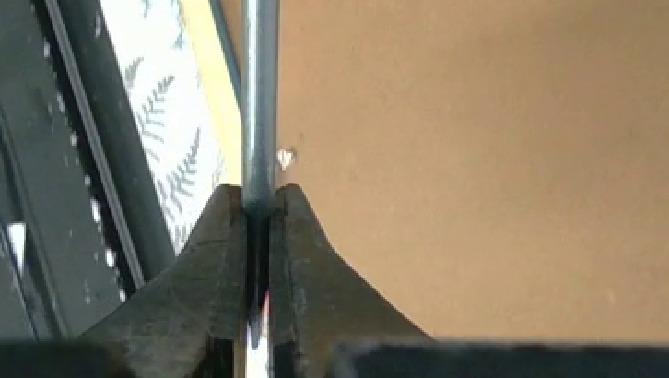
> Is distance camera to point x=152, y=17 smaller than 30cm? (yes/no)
No.
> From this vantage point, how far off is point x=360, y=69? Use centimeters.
About 34.5cm from the camera.
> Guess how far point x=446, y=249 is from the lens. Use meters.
0.345m from the camera.
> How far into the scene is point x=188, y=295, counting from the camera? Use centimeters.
Looks like 9.2cm.
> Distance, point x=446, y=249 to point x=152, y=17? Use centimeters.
approx 17.9cm
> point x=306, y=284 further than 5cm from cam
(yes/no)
Yes.
